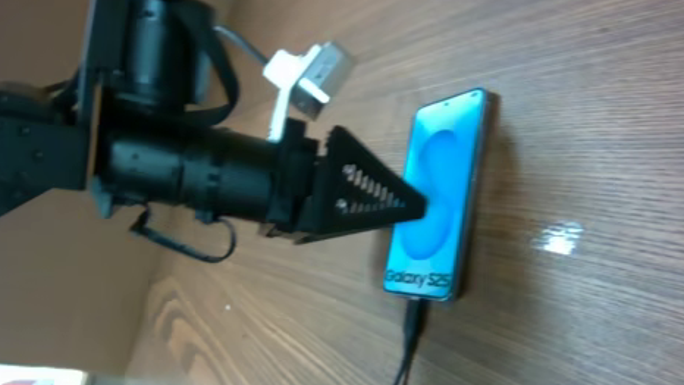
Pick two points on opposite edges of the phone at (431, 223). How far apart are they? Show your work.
True size ≈ 14.1 cm
Endpoints: (418, 296), (456, 96)
Apparent size = √((456 - 418)² + (296 - 96)²) = 204 px
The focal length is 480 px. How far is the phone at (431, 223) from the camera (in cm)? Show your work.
Distance from the camera = focal length × true size / apparent size = 480 × 14.1 / 204 = 33.2 cm
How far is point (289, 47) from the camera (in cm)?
62.2
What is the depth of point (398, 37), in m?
0.42
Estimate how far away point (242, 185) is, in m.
0.27
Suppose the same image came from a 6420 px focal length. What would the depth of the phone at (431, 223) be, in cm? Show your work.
Distance from the camera = focal length × true size / apparent size = 6420 × 14.1 / 204 = 443.7 cm
